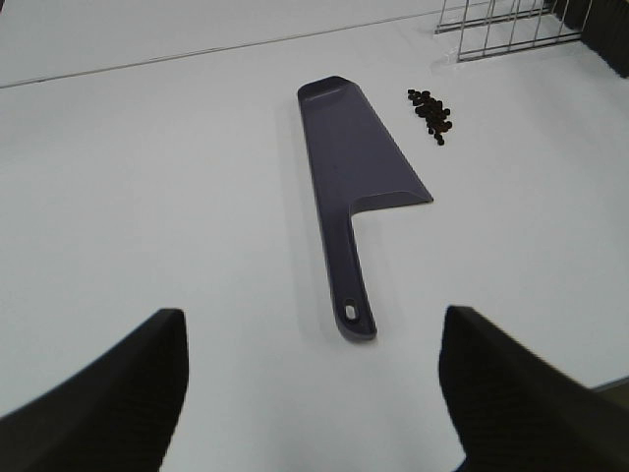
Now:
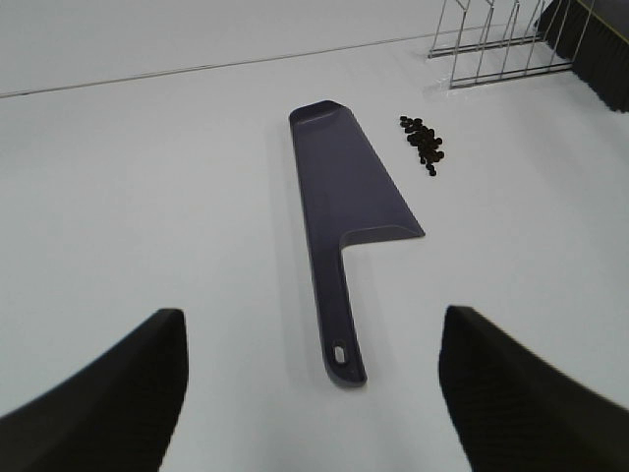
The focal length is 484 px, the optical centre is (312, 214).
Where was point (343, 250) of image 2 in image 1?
[353, 217]
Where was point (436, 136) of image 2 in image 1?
[444, 107]
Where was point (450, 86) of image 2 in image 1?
[458, 59]
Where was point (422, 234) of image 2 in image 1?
[430, 199]
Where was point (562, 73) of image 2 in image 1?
[571, 43]
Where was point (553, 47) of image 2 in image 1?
[561, 18]
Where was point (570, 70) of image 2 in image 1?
[579, 40]
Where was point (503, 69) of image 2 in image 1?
[511, 41]
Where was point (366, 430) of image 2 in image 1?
[376, 381]
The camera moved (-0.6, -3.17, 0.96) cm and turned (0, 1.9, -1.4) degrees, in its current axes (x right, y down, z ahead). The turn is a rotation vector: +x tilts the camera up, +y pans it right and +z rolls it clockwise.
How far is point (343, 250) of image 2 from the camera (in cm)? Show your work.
Match in image 1: (353, 217)
Lens distortion: small
Corrected for the turn = (353, 217) rotated by (0, -1.9, 1.4) degrees = (337, 218)
Disparity in y = 218 - 250 = -32 px
Pixels from centre = 218 - 214 = 4 px
Depth = (focal length · move down - pixels from centre · move ahead) / disparity = (484 · (-3.17) - 4 · 0.96) / (-32) = (-1534.28 - 3.84) / (-32) = -1538.12 / (-32) = 48.1 cm
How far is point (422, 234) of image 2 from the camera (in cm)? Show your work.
Match in image 1: (430, 199)
Lens distortion: small
Corrected for the turn = (430, 199) rotated by (0, -1.9, 1.4) degrees = (413, 202)
Disparity in y = 202 - 234 = -32 px
Pixels from centre = 202 - 214 = -12 px
Depth = (focal length · move down - pixels from centre · move ahead) / disparity = (484 · (-3.17) - (-12) · 0.96) / (-32) = (-1534.28 - (-11.52)) / (-32) = -1522.76 / (-32) = 47.6 cm
